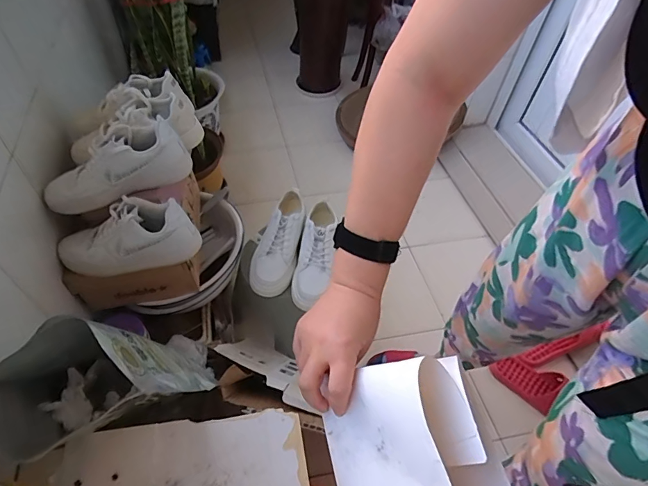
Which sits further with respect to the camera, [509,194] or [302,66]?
[302,66]

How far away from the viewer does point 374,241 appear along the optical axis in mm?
421

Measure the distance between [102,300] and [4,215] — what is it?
0.29m

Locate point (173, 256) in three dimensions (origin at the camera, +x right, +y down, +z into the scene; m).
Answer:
(-0.288, 0.026, 0.759)

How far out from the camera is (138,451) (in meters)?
0.56

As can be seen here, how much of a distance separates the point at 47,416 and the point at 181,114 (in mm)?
569

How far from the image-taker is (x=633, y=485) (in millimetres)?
487

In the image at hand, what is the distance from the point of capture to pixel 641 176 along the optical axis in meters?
0.37

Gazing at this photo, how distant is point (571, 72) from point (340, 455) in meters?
0.36

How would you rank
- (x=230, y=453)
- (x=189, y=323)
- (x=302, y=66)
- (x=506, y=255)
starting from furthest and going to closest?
1. (x=302, y=66)
2. (x=189, y=323)
3. (x=506, y=255)
4. (x=230, y=453)

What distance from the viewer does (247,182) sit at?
1585 millimetres

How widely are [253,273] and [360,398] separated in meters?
0.60

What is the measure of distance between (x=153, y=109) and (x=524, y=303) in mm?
763

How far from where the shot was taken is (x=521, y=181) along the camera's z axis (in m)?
1.42

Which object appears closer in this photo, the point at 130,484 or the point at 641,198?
the point at 641,198

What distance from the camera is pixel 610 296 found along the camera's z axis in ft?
1.56

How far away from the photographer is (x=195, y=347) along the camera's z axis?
0.82 m

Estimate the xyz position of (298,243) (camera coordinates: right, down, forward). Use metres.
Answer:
(-0.063, 0.001, 0.988)

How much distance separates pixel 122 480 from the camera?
53.8cm

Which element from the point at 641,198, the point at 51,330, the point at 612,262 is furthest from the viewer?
the point at 51,330

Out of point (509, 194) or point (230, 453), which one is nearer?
point (230, 453)

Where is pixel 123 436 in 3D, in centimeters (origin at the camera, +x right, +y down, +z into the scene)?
(-29.0, 28.1, 56.8)

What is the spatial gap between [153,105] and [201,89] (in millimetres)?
804
